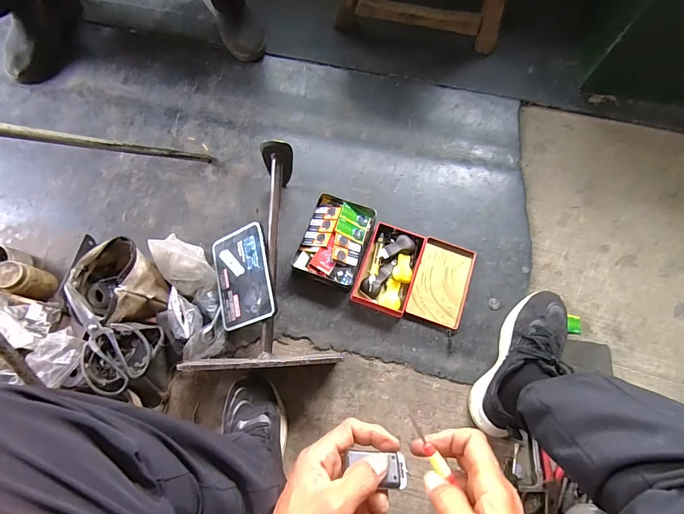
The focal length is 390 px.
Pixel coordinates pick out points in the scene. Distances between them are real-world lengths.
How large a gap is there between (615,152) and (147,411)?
0.974 m

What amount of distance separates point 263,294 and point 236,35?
55.9cm

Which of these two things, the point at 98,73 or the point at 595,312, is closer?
the point at 595,312

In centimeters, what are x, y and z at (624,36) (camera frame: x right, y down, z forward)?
(51.7, -40.2, 70.7)

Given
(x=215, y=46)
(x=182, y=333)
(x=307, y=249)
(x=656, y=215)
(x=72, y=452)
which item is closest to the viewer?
(x=72, y=452)

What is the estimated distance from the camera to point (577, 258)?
0.754 metres

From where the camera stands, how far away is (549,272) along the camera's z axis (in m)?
0.746

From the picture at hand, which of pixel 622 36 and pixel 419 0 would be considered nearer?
pixel 622 36

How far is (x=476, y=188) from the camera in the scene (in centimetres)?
77.7

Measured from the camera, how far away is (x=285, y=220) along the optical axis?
73.5 centimetres

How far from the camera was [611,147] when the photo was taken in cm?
82.5

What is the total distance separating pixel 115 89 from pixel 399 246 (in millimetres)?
669

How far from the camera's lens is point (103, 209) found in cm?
72.2

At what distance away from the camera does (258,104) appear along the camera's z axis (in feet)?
2.658

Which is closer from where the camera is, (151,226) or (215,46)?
(151,226)

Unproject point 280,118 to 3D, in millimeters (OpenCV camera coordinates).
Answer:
(-128, -289, 807)

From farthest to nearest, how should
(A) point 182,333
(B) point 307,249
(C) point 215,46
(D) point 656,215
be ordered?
(C) point 215,46
(D) point 656,215
(B) point 307,249
(A) point 182,333

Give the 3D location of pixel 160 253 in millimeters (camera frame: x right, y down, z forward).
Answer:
(-298, -6, 635)

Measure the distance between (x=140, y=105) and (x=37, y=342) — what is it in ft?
1.641

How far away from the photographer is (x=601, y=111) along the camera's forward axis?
0.841m

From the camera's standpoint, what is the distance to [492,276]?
0.729m

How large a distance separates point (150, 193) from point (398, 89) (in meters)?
0.556

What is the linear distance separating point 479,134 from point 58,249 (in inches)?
33.12
